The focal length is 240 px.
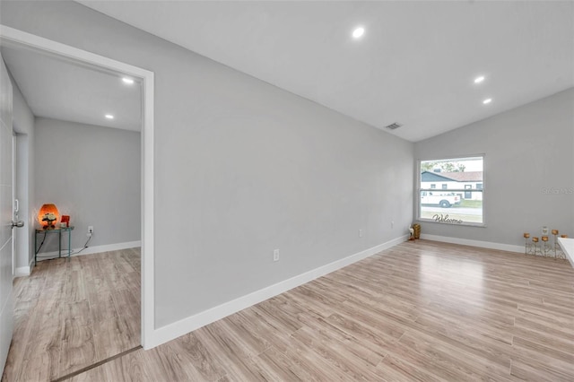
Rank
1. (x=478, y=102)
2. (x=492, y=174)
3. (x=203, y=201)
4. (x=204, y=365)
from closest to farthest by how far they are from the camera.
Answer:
(x=204, y=365), (x=203, y=201), (x=478, y=102), (x=492, y=174)

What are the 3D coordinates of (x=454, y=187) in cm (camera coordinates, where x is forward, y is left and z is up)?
(546, -381, 7)

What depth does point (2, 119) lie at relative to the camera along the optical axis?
1.56 metres

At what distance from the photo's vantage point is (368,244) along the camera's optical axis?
4.30 metres

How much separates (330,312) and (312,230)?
107 centimetres

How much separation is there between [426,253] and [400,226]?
929 mm

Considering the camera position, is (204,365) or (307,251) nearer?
(204,365)

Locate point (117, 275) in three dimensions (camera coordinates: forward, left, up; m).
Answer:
(3.28, 2.31, -1.16)

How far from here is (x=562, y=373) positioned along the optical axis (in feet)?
5.17

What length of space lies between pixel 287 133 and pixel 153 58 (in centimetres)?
147

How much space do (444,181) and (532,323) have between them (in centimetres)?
399

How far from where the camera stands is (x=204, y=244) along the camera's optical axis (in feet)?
7.01

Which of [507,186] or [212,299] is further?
[507,186]

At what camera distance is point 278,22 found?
6.20 ft

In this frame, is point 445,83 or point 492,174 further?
point 492,174

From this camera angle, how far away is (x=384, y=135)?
188 inches

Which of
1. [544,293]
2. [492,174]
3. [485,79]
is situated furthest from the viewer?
[492,174]

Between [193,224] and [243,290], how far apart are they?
0.88 meters

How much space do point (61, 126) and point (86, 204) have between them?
1.37 m

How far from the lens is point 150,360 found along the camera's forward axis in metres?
1.67

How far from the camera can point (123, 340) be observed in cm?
189

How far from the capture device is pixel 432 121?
4.66 metres

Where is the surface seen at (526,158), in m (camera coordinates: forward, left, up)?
(4.57, -4.58, 0.62)
